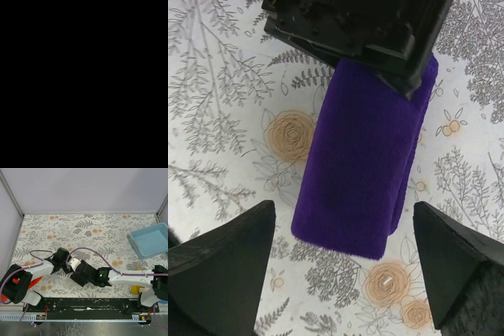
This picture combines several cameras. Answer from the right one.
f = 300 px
**How far the fingers are from the purple roll at (360, 169)? I need it in centimeters. Don't use digits.**
four centimetres

